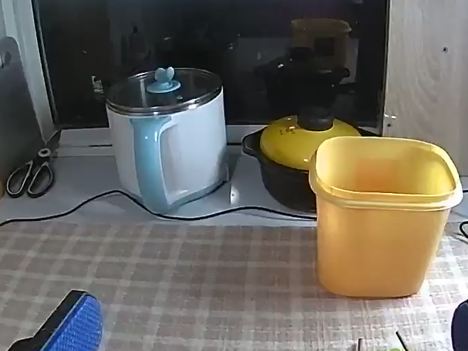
Which vertical edge of the picture, right or left, is nearest to the yellow bin at pixel (383, 244)?
1: left
2: right

2

Which way should the yellow bin at pixel (383, 244) slide to get closer to the centre of the photo, left or right?
1: left
2: right

1

